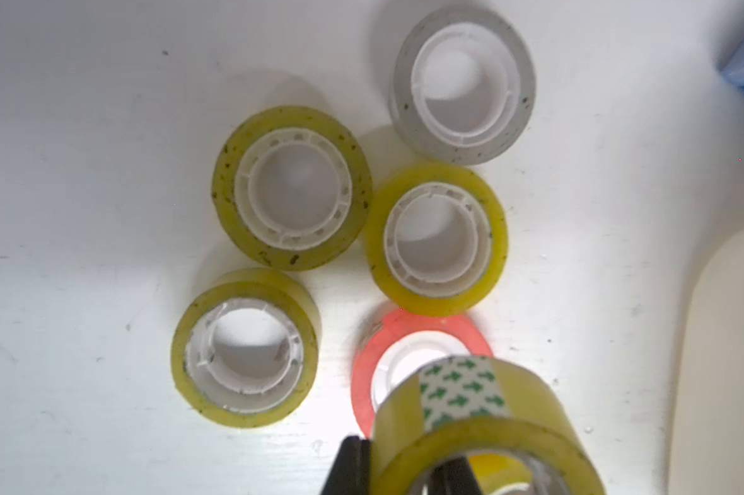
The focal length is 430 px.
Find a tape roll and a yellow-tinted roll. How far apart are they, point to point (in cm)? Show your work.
Tape roll: pixel (292, 173), depth: about 14.7 cm
Yellow-tinted roll: pixel (435, 288), depth: about 14.3 cm
Offset across the image: about 6.1 cm
Depth offset = 14.7 - 14.3 = 0.4 cm
Distance = sqrt(offset across the image^2 + depth offset^2) = sqrt(6.1^2 + 0.4^2) = 6.1 cm
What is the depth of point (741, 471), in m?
0.139
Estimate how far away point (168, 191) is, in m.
0.142
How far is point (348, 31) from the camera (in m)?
0.145
